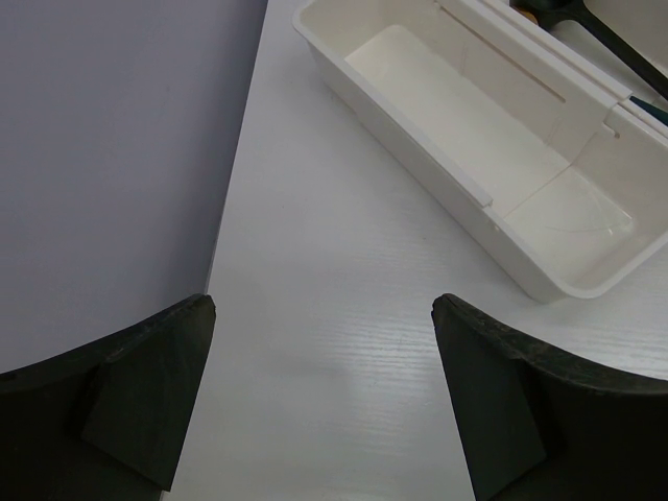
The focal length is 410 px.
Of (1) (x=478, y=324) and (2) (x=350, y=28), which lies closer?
(1) (x=478, y=324)

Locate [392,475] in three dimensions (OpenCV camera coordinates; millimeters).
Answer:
(33, 129, 238)

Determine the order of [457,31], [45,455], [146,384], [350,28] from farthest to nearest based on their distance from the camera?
[350,28]
[457,31]
[146,384]
[45,455]

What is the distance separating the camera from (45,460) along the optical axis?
67 mm

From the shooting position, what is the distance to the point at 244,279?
11.74 inches

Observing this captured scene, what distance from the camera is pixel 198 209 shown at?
33.0 centimetres

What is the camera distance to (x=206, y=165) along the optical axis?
13.31 inches

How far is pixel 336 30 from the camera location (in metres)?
0.316

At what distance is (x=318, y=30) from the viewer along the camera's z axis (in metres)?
0.306

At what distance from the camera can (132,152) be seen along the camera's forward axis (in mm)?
265

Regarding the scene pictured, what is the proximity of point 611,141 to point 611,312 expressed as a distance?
10.1 cm

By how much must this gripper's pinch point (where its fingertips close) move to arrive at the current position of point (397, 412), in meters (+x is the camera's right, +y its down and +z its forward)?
(0.043, 0.079, 0.100)

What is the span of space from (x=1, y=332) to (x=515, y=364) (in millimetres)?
229

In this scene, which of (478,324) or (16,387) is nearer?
(16,387)

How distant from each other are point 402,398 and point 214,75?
300 mm

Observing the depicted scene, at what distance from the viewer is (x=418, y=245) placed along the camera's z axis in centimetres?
28.0

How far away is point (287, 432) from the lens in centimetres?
25.8

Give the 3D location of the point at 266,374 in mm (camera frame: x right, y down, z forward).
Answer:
(-47, 79, 273)

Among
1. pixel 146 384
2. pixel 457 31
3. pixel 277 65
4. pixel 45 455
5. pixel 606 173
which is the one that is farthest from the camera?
pixel 277 65

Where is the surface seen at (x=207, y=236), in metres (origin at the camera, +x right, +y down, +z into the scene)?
(-0.103, -0.016, 0.325)

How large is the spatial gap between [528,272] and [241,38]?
32.9cm

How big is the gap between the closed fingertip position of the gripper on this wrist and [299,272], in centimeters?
14.4

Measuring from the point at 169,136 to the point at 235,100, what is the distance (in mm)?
90

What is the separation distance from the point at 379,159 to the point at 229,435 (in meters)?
0.220

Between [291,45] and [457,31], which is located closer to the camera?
[457,31]

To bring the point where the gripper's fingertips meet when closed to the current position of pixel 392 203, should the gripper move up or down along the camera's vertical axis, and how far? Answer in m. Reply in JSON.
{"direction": "up", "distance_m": 0.055}

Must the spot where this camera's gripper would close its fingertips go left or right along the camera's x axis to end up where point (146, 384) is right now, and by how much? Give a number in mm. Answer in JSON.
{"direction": "left", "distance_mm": 41}
